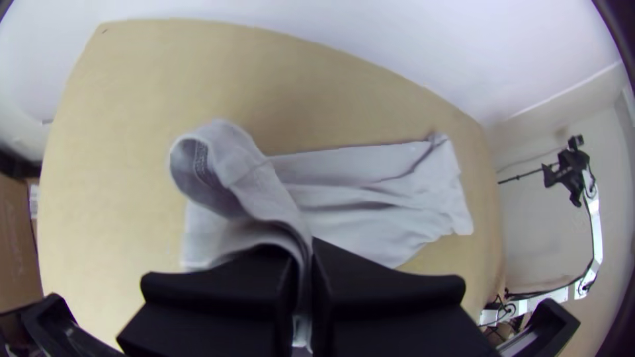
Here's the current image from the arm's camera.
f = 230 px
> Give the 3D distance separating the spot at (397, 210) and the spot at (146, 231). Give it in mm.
325 millimeters
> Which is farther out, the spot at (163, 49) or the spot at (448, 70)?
the spot at (448, 70)
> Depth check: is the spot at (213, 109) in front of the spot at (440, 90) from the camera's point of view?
yes
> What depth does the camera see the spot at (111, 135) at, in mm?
192 millimeters
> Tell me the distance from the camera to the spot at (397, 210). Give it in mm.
316 millimeters
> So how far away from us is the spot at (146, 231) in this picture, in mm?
193 millimeters
